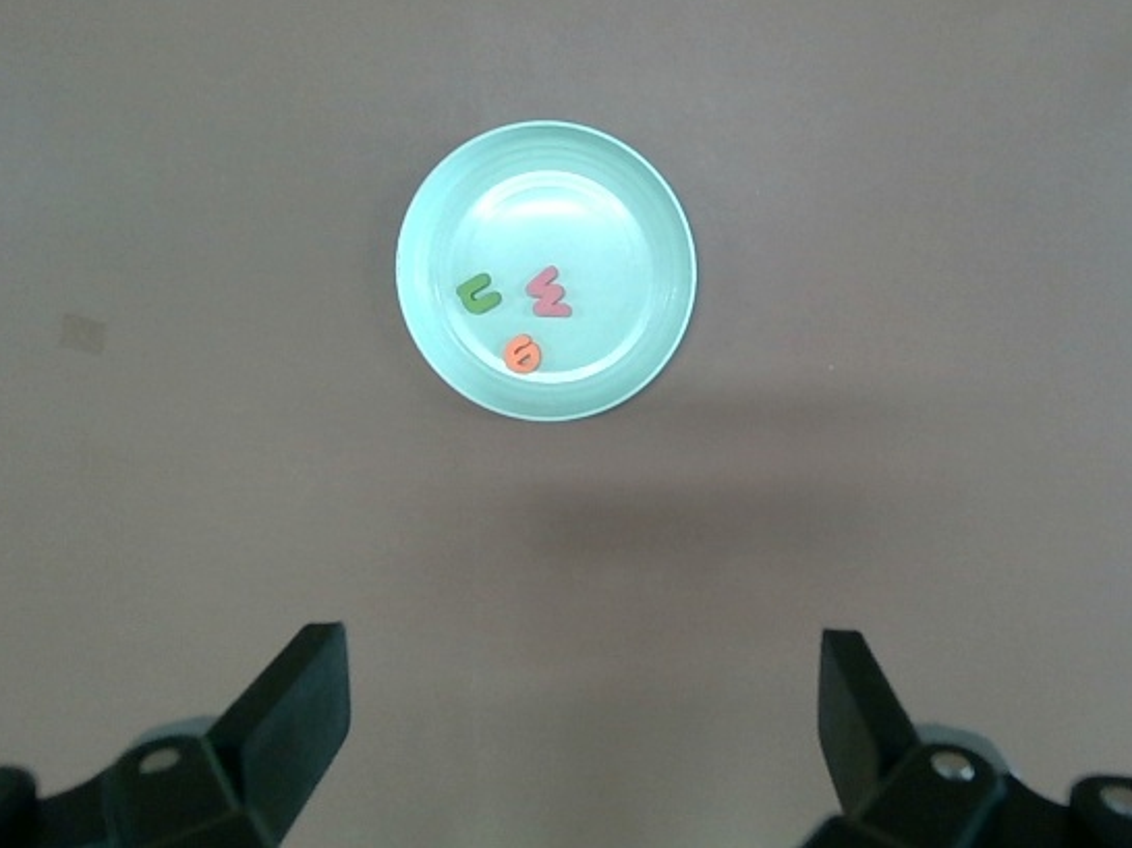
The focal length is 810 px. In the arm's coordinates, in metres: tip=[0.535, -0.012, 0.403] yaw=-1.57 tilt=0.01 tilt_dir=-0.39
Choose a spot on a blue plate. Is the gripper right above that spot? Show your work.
Blue plate: at (544, 266)
Going straight down, the gripper lands at: (620, 380)
Error right in the image ≈ -0.052 m
Error up in the image ≈ 0.078 m
Image right, in the arm's axes = (cos(yaw), sin(yaw)) = (cos(-1.57), sin(-1.57)) = (0.001, -1.000)
Image up, in the arm's axes = (-sin(yaw), cos(yaw)) = (1.000, 0.001)
Move = error right × image right + error up × image up = -0.052 × (0.001, -1.000) + 0.078 × (1.000, 0.001) = (0.078, 0.052) m
Target = tip + move = (0.535, -0.012) + (0.078, 0.052) = (0.613, 0.040) m
Length of the move = √(0.078² + 0.052²) = 0.094 m
Lined up (within 0.02 m)? 0.094 ≥ 0.02, so no
